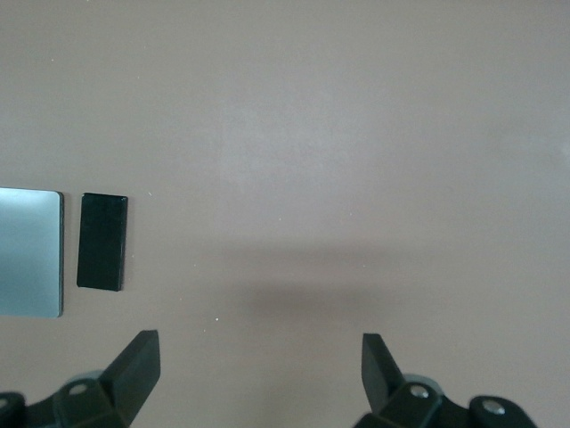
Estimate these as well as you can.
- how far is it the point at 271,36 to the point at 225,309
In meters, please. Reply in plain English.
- The real-world distance between the point at 271,36 and the point at 225,309 is approximately 0.445 m.
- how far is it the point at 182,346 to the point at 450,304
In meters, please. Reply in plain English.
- The real-world distance between the point at 182,346 and the point at 450,304 is approximately 0.452 m.
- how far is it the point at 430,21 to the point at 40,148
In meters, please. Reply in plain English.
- The real-world distance between the point at 430,21 and the point at 40,148 is approximately 0.653 m.
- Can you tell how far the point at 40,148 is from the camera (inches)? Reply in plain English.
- From the lens, the point at 40,148 is about 21.9 in away.
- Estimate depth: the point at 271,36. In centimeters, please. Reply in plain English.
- The depth of the point at 271,36 is 53.4 cm.
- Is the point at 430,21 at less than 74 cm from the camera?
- yep
